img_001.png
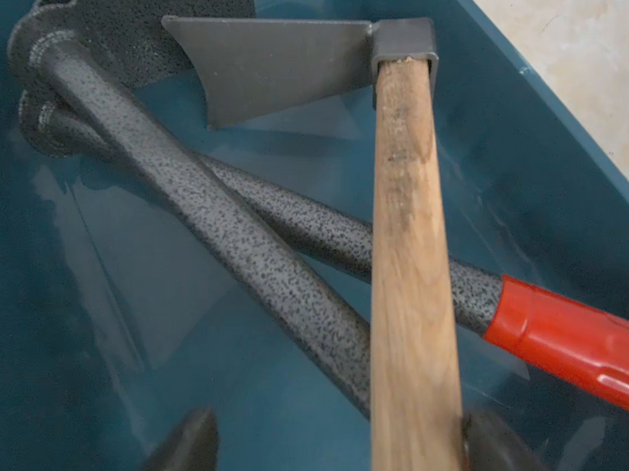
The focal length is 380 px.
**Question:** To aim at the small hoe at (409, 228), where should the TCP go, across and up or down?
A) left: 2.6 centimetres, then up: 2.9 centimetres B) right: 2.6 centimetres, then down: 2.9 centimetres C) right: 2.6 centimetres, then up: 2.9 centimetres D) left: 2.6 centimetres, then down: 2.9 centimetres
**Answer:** C

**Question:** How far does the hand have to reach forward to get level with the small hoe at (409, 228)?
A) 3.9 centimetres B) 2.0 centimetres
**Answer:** A

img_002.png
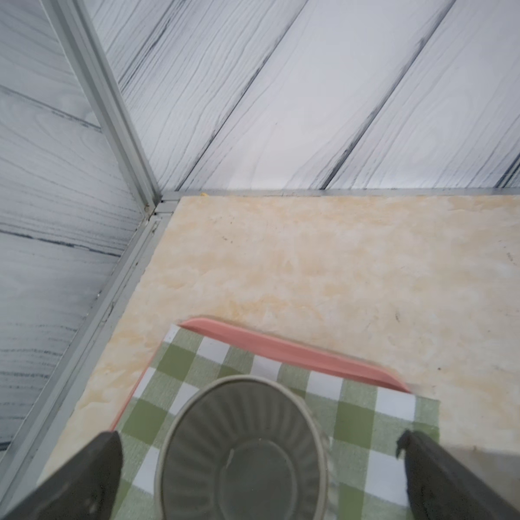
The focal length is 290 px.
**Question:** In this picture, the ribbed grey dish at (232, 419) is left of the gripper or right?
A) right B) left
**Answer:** B

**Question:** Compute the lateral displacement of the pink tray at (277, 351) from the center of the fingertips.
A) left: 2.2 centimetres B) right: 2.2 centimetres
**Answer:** B

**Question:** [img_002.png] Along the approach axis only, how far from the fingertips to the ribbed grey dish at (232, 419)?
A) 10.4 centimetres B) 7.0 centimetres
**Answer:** B

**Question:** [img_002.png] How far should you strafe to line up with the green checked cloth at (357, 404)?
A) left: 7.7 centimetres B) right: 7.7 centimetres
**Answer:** B

